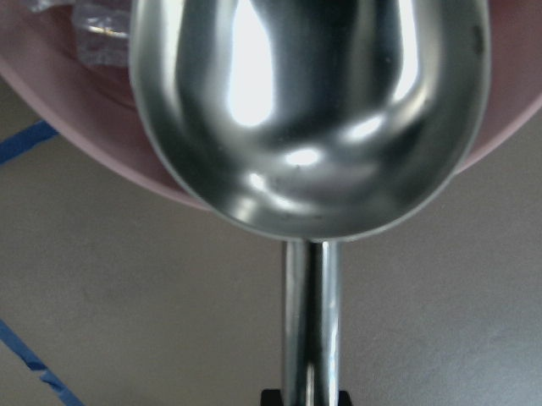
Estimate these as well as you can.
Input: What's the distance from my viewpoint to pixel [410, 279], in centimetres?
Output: about 26.2 centimetres
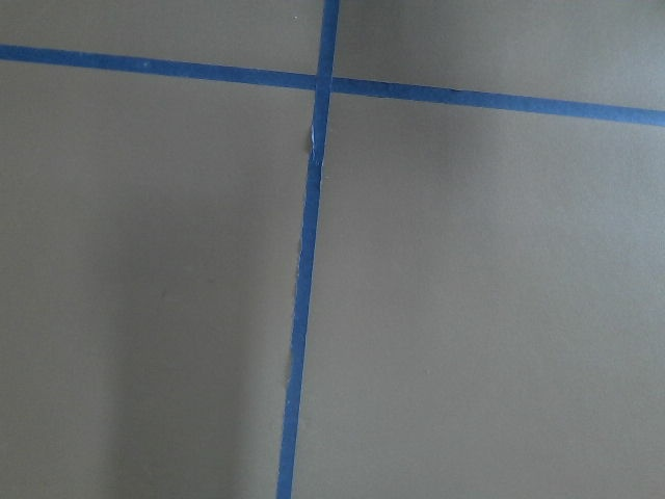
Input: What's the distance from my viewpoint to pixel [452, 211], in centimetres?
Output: about 32.6 centimetres
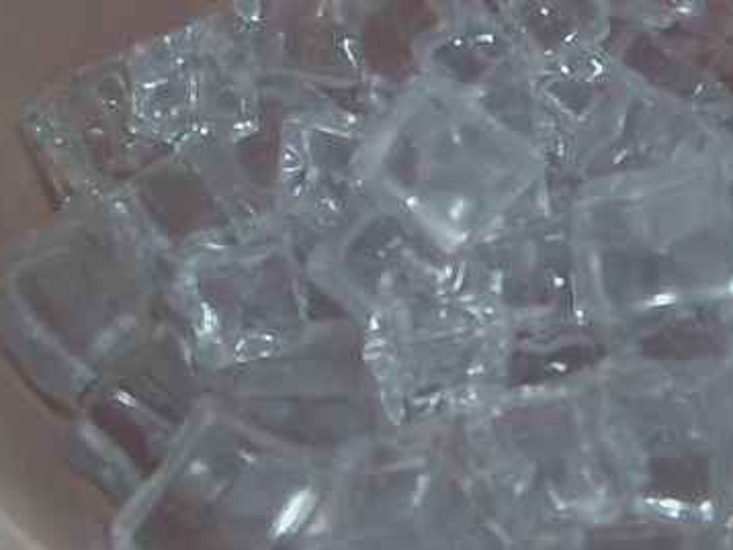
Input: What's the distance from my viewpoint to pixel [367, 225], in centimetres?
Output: about 16.8 centimetres
